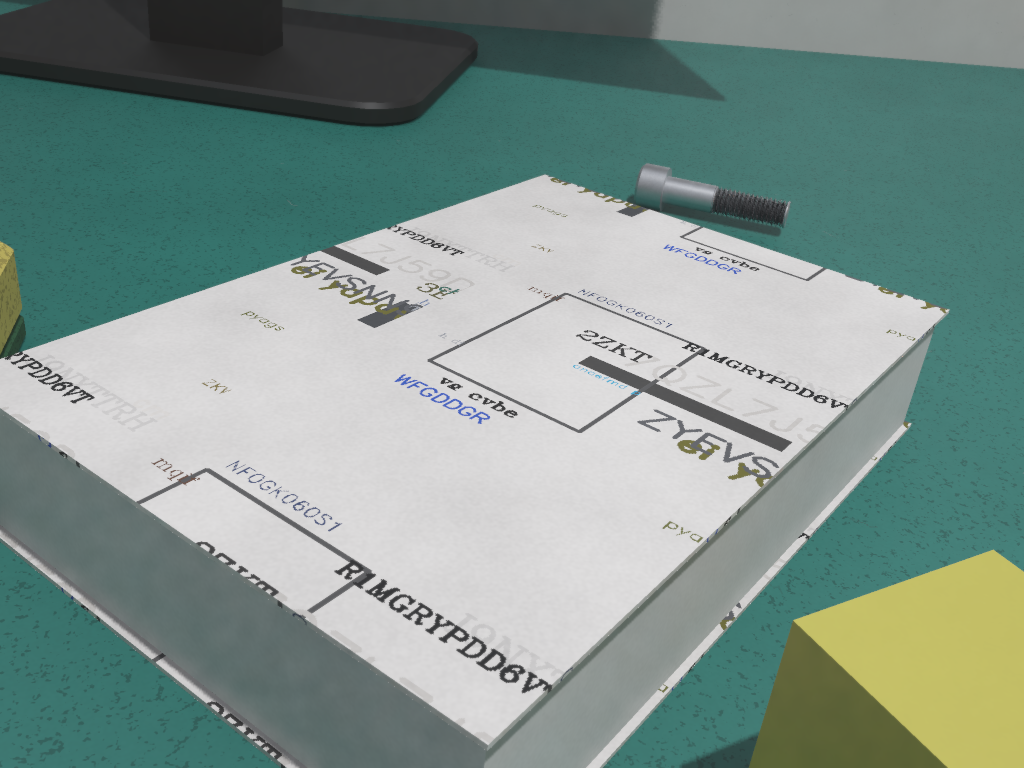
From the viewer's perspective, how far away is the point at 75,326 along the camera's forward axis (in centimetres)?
26.3

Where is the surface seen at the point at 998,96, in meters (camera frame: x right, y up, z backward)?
(0.281, 0.166, -0.605)

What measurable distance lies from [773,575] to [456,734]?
0.094 m

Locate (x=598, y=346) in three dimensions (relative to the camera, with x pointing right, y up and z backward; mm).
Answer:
(17, 8, -210)

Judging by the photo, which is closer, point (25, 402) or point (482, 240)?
point (25, 402)

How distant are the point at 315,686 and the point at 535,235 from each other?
0.144m

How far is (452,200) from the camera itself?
1.210 feet

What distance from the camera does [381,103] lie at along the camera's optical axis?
17.02 inches

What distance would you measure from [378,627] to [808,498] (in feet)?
0.346

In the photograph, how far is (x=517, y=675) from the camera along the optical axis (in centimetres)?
13.0

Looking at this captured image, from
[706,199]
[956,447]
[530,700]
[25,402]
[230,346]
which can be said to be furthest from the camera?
[706,199]

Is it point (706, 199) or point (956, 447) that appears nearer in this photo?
point (956, 447)

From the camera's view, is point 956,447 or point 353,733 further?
point 956,447

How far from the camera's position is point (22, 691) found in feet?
0.530

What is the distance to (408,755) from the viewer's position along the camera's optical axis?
135 mm

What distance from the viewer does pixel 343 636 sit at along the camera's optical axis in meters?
0.133

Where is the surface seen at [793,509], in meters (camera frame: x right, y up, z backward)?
(0.054, -0.024, -0.201)

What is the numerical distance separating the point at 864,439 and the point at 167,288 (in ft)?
0.607

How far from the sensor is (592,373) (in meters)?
0.200

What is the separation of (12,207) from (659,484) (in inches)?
9.76

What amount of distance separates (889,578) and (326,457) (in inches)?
4.49

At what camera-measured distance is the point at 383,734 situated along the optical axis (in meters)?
0.137

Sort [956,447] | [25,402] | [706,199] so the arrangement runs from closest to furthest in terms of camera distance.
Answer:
[25,402] → [956,447] → [706,199]
